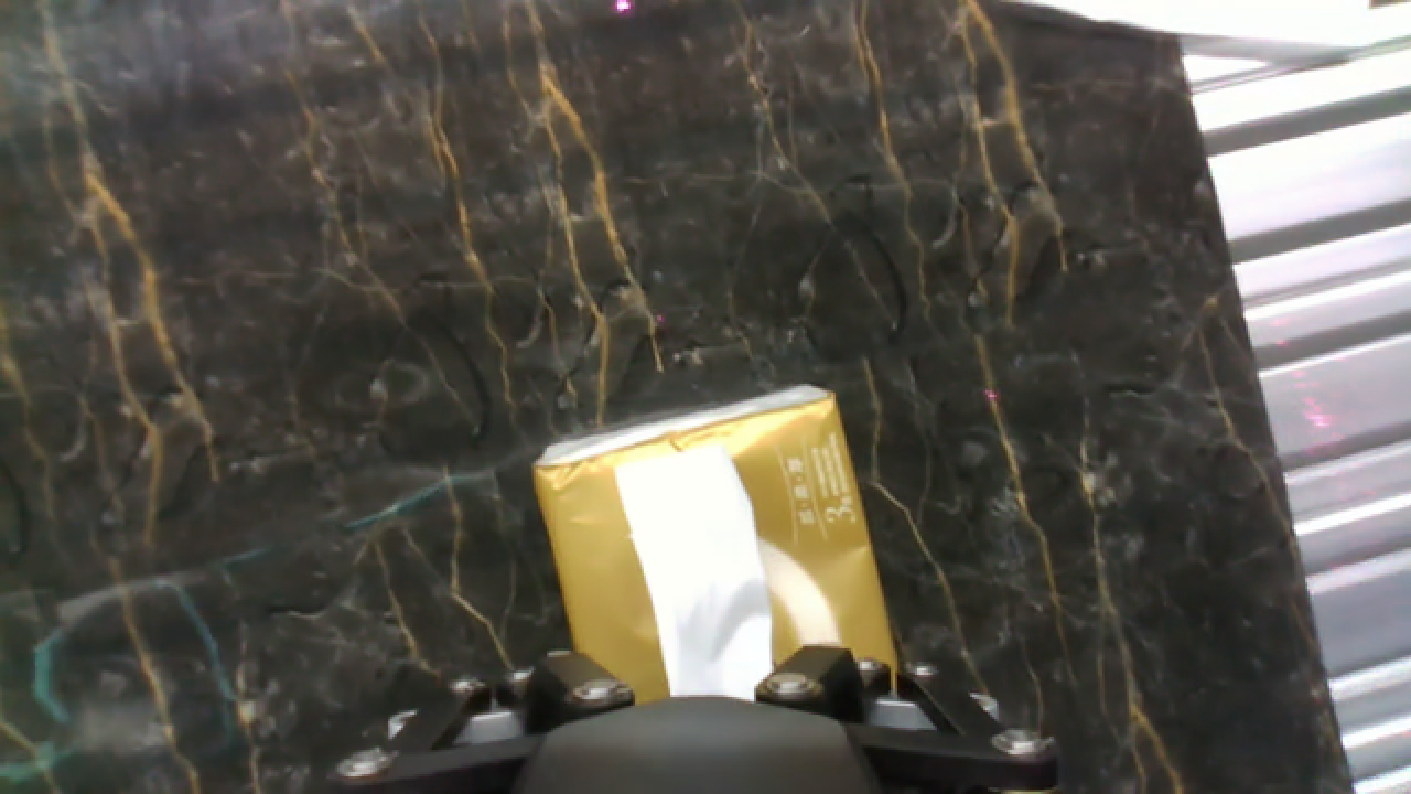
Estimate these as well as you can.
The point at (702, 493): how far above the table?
Relative to the table, the height of the point at (702, 493) is 8.8 centimeters.
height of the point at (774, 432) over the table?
Measured up from the table, the point at (774, 432) is at 5.5 centimeters.
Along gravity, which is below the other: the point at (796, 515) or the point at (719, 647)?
The one that's lower is the point at (796, 515).
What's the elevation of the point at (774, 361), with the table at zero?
Measured up from the table, the point at (774, 361) is at 0.0 centimeters.
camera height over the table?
The lens's height over the table is 33.9 centimeters.
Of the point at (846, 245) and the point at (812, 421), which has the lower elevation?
Of the point at (846, 245) and the point at (812, 421), the point at (846, 245) is lower.
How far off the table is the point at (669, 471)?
Relative to the table, the height of the point at (669, 471) is 9.2 centimeters.
